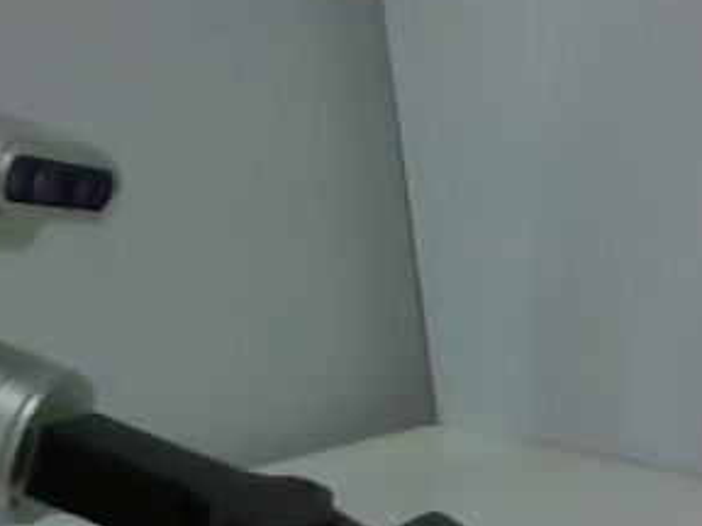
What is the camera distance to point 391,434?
3.438 feet

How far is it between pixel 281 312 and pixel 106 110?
18.4cm

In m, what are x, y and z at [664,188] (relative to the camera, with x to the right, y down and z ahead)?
(0.160, -0.037, 0.779)

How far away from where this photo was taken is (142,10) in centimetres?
91.6

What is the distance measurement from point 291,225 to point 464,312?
0.13m

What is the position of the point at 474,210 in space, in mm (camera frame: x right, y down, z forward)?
(78, -33, 946)

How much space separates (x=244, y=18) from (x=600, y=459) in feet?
1.17

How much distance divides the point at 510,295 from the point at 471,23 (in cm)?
16.8

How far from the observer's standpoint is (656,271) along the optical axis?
79.6 cm

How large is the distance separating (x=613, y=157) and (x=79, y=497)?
41.9 cm

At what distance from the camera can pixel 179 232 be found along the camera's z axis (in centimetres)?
94.5

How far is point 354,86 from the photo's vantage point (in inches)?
39.66

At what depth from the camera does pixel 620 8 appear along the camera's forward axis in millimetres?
788

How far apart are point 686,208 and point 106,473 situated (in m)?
0.39

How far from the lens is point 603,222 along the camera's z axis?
830mm

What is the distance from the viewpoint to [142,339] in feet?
3.08

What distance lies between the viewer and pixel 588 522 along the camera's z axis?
2.456 feet

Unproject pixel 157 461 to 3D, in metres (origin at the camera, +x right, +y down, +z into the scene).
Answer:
(-0.065, 0.066, 0.487)
